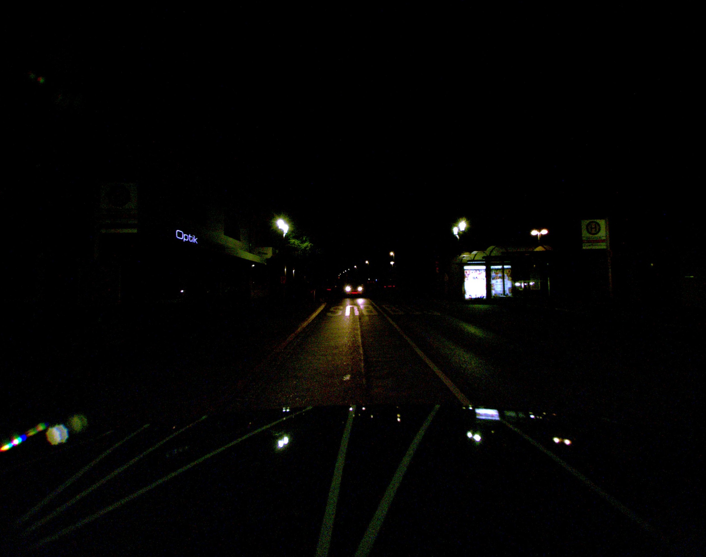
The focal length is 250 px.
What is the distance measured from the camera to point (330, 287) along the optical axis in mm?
30779

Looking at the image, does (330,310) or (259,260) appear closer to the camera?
(330,310)

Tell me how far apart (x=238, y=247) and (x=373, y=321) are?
1178 cm

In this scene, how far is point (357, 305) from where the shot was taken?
51.3 ft

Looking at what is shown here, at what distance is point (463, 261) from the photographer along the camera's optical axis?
1375 cm

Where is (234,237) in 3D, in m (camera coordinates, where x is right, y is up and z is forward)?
(-8.18, 2.98, 16.93)

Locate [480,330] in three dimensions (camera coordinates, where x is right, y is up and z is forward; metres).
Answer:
(4.10, -1.61, 8.09)

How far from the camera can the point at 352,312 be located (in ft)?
40.3

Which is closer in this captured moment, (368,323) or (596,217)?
(368,323)

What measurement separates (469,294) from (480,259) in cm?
228

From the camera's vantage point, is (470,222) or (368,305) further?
(470,222)

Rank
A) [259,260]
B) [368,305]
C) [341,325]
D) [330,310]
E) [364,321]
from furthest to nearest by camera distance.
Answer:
[259,260], [368,305], [330,310], [364,321], [341,325]

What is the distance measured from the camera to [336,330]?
8151mm

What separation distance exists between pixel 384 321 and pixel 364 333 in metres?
1.97

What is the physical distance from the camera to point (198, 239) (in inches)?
413

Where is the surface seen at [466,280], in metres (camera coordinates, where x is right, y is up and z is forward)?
(6.20, 0.05, 13.76)

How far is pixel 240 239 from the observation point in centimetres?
1700

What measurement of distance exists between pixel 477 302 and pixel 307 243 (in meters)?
11.3

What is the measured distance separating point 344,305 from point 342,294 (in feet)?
34.0

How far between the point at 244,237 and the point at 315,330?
12.4 m

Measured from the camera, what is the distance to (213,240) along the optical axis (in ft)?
44.7

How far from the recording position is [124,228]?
4737 millimetres

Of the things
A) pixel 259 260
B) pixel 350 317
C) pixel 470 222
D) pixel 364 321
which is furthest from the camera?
pixel 470 222
